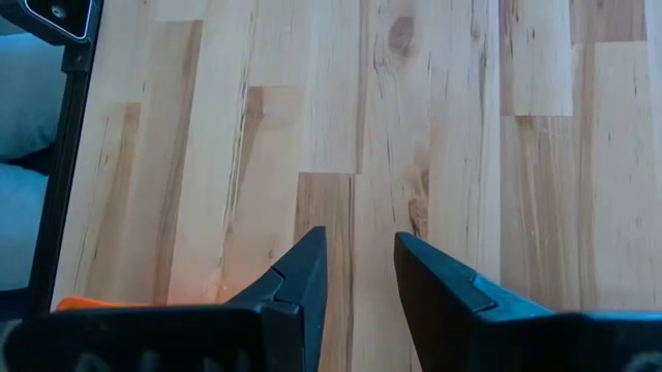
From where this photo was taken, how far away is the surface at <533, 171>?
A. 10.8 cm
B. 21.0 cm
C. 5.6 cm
B
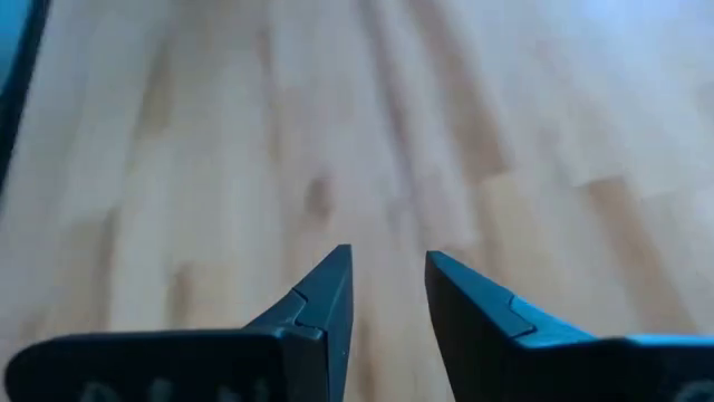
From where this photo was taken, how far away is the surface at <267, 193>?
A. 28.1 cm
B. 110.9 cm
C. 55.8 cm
A
